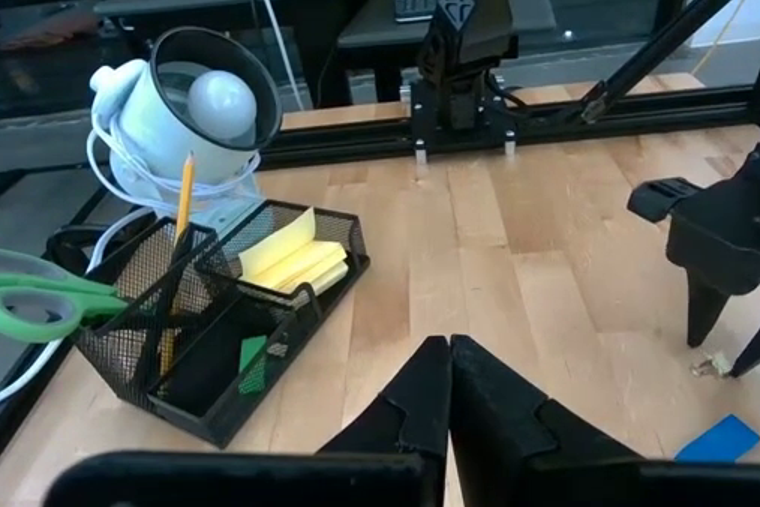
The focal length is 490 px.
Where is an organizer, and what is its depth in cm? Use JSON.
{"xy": [216, 318], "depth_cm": 37.2}
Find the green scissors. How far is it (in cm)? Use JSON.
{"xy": [24, 282], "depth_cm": 25.8}
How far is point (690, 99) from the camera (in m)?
0.599
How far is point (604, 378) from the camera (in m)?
0.333
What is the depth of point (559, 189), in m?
0.514
